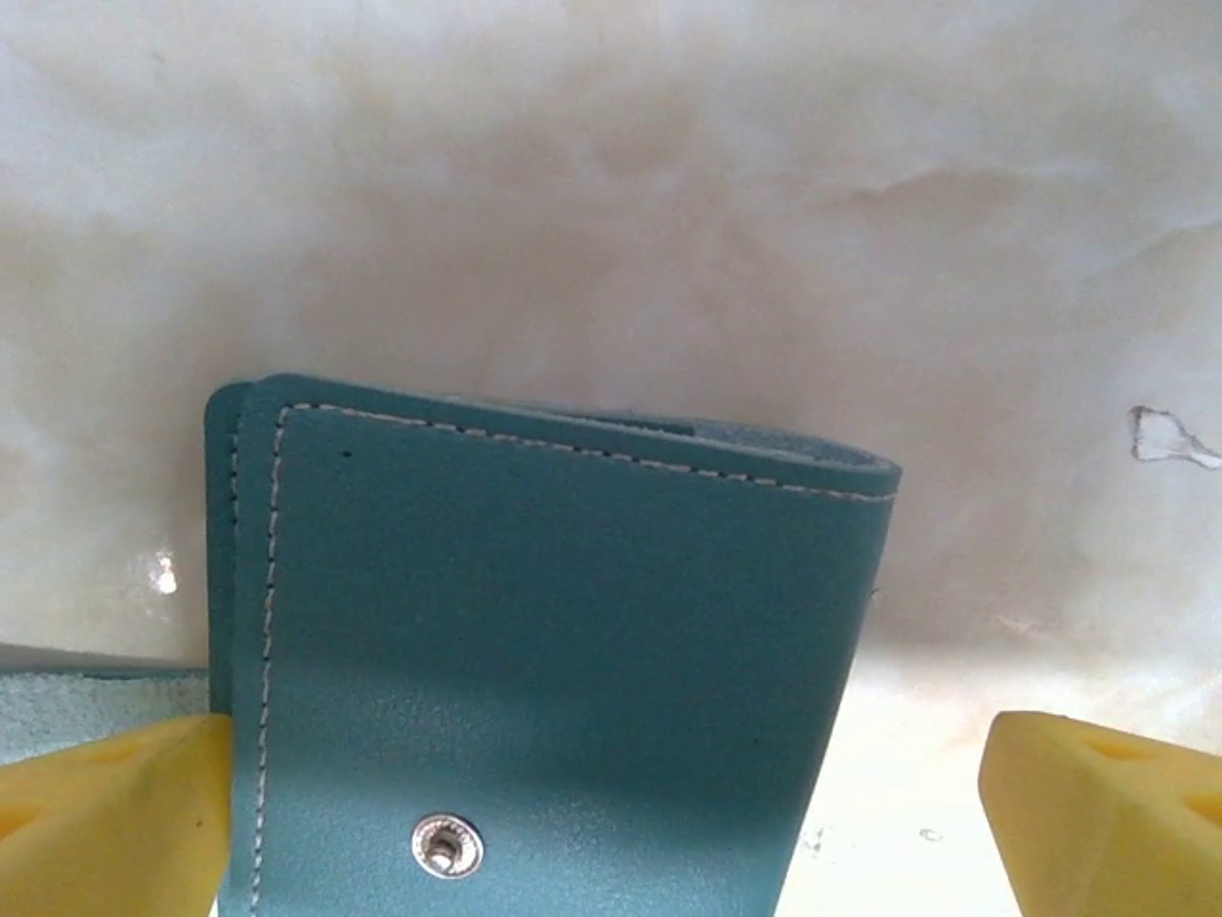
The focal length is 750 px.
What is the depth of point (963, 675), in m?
0.11
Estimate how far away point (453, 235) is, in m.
0.09
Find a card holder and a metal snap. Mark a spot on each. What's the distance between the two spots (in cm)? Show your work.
Card holder: pixel (554, 631), depth ≈ 8.0 cm
Metal snap: pixel (445, 843), depth ≈ 8.7 cm
Gap across the image ≈ 3.0 cm
Depth gap = 8.7 - 8.0 = 0.7 cm
Total distance = √(gap across the image² + depth gap²) = √(3.0² + 0.7²) = 3.1 cm
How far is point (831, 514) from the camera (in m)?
0.08
